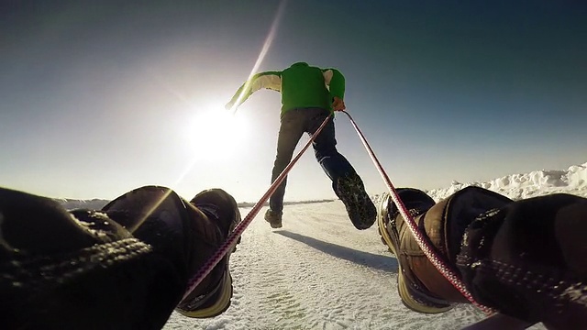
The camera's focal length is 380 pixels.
Operator: camera to the black snow boot at (356, 201) distance pls
A rough figure will do.
Robot: About 159 cm.
Operator: How much is the width of the black snow boot at (356, 201)? A rough figure will do.
Robot: About 11 cm.
